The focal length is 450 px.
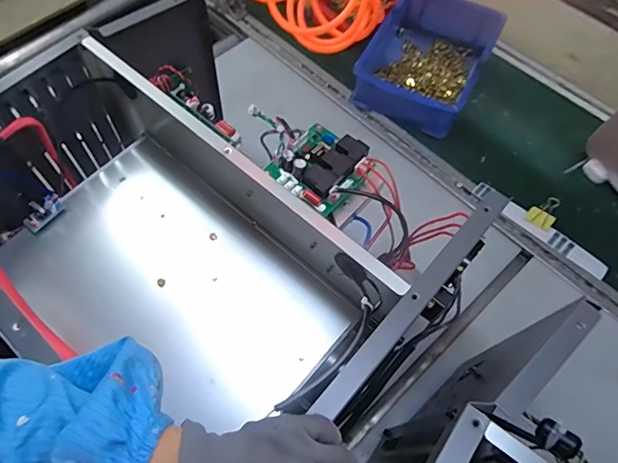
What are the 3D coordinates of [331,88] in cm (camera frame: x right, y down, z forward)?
(4.6, -30.5, 96.2)

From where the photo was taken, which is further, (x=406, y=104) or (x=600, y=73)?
(x=600, y=73)

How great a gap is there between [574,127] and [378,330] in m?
0.789

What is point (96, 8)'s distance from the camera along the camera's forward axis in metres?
1.076

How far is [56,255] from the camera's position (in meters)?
0.597

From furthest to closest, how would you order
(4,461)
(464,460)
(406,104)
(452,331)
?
(406,104) → (452,331) → (464,460) → (4,461)

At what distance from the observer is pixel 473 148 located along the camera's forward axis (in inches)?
35.43

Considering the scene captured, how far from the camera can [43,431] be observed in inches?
11.40

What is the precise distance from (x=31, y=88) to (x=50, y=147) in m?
0.074

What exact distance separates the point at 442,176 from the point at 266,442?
65.9 centimetres

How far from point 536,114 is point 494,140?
0.125 m

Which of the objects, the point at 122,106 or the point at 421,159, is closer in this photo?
the point at 122,106

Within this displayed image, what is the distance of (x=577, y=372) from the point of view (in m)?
0.667

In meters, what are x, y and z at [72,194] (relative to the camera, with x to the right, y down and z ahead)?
(-0.338, -0.053, 0.613)

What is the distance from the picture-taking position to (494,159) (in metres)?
0.889

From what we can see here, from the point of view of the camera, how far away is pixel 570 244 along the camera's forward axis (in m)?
0.808

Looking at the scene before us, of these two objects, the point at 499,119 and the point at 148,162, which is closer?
the point at 148,162

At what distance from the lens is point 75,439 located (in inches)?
10.87

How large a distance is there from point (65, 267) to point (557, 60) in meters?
1.066

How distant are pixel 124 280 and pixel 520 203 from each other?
0.696m

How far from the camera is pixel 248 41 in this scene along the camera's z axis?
100.9 centimetres

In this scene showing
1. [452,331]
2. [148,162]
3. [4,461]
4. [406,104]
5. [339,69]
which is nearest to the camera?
[4,461]

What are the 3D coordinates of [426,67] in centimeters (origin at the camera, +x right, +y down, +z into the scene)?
(24.4, -34.6, 96.8)
